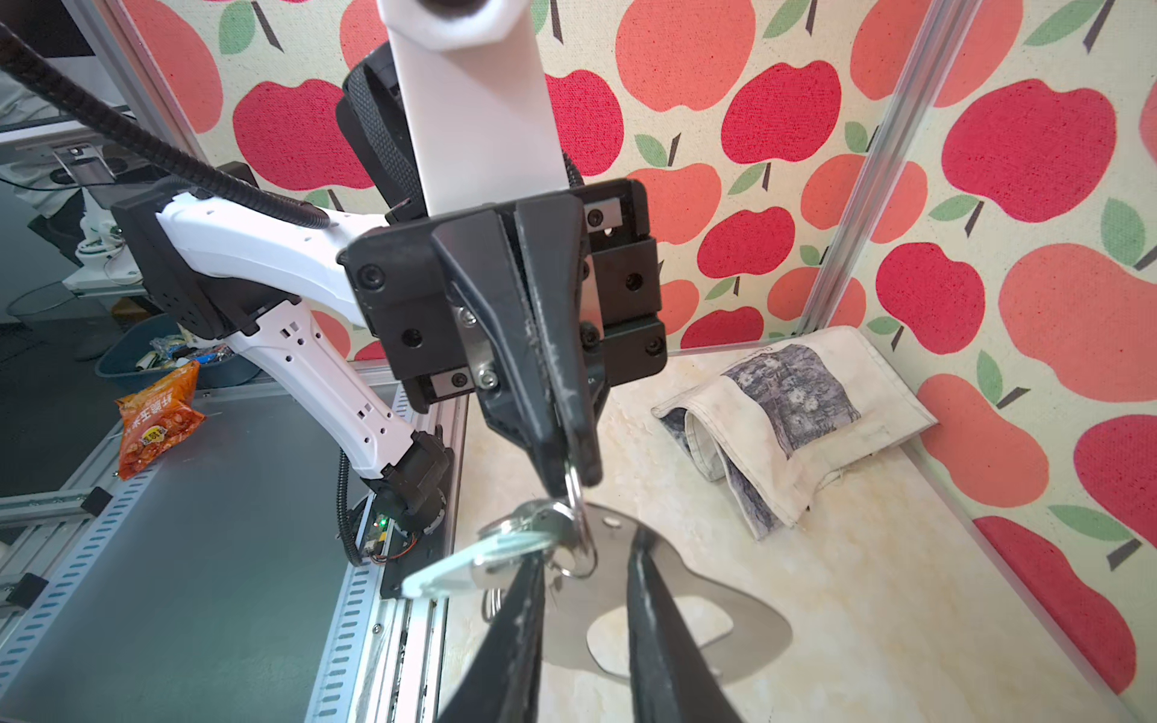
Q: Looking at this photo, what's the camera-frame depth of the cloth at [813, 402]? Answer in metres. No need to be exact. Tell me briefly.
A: The cloth at [813, 402] is at a depth of 0.62 m.
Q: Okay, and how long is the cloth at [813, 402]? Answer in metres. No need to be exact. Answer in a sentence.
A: The longest visible dimension of the cloth at [813, 402] is 0.35 m.
